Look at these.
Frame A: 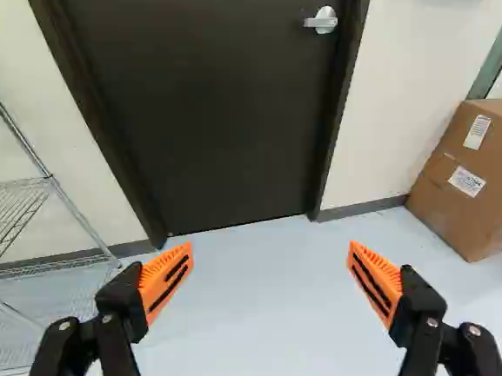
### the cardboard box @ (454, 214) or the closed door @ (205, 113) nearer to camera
the closed door

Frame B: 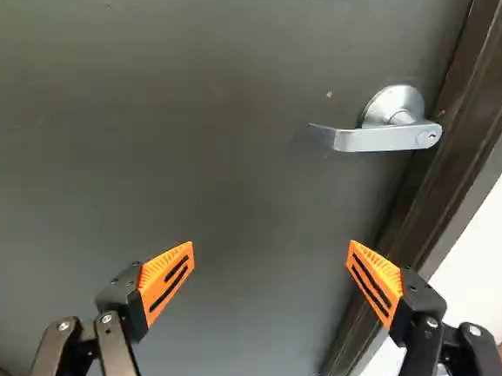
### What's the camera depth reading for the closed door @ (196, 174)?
0.284 metres

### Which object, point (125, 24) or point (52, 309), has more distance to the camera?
point (52, 309)

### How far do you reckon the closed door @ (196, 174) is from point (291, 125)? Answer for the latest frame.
0.140 metres

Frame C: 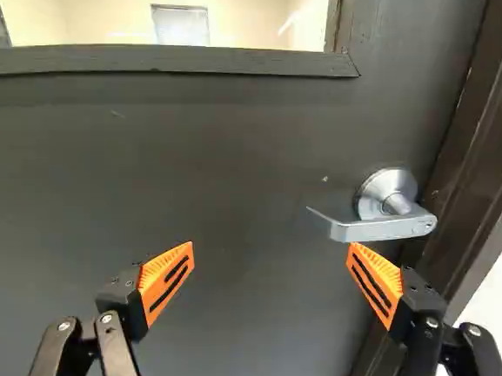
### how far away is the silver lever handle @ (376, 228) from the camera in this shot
0.211 metres

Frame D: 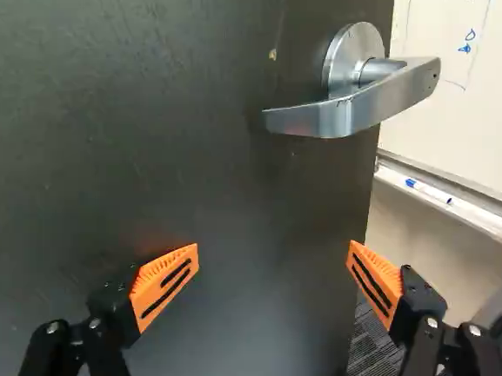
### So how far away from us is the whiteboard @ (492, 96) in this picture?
0.379 metres

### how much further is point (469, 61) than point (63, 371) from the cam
0.313 metres

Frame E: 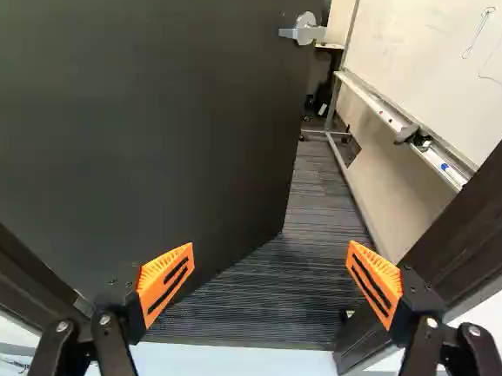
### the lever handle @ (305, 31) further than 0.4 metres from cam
yes

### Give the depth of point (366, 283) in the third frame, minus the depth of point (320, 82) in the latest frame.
-2.352 metres

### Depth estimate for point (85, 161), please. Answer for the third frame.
0.222 metres

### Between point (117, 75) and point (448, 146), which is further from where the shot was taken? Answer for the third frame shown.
point (448, 146)

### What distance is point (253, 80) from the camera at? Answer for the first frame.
0.850 metres

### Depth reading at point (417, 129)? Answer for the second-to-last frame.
0.520 metres

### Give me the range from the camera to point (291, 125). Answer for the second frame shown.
0.266 metres

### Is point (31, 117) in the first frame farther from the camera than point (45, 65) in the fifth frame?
yes

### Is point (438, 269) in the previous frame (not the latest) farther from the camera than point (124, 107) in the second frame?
yes

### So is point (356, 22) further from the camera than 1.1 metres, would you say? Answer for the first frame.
no

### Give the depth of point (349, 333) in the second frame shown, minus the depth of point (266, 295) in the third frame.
0.189 metres

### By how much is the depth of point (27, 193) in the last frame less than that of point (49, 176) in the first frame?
0.442 metres

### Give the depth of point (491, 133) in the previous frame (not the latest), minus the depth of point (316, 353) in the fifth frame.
-0.369 metres

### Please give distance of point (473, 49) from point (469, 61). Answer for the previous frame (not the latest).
0.022 metres

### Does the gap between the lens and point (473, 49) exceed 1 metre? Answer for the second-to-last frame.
no

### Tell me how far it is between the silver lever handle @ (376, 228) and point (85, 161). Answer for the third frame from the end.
0.308 metres

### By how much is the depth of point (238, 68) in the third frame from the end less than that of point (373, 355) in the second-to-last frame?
0.533 metres

